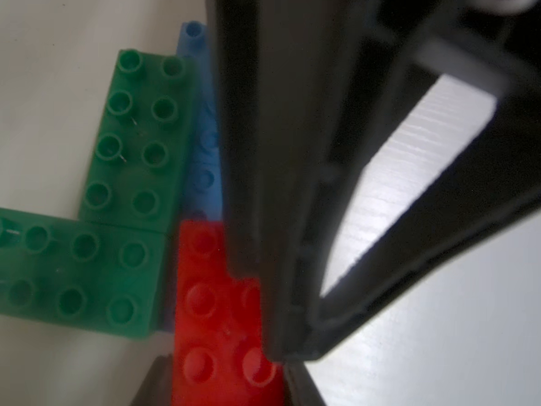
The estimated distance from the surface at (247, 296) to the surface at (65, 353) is 90 mm.
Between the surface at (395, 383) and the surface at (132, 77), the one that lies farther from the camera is the surface at (395, 383).
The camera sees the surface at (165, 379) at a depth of 80 mm.
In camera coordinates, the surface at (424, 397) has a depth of 137 mm.
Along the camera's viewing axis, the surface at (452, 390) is 139 mm out.
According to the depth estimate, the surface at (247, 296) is 90 mm from the camera.
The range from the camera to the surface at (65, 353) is 118 mm.
